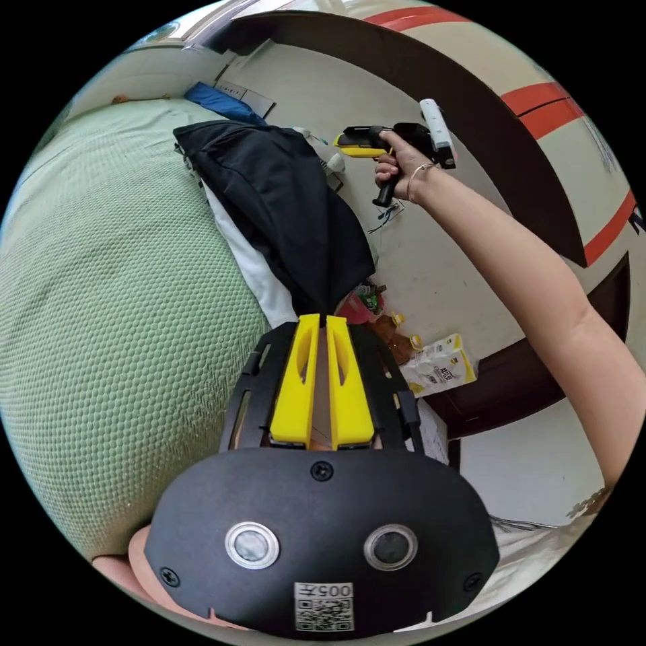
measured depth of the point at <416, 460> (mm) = 48
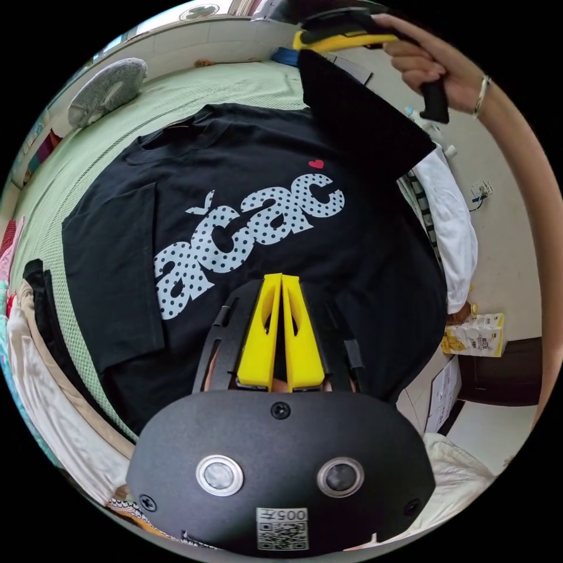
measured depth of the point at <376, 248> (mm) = 252
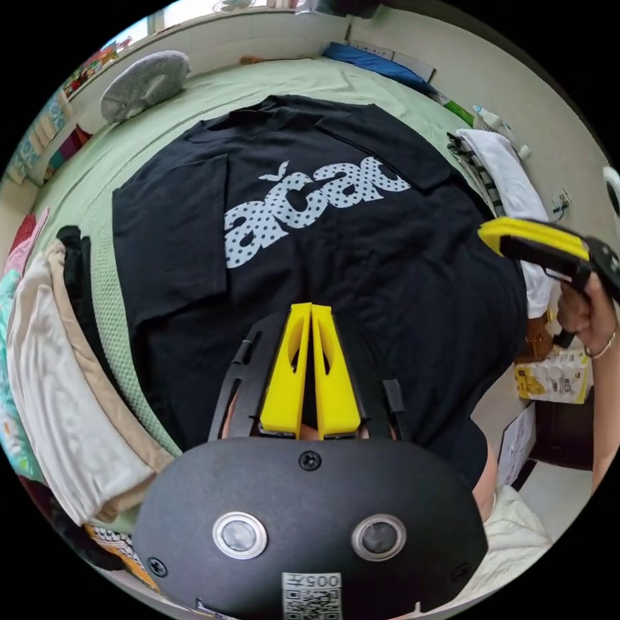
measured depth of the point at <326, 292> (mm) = 223
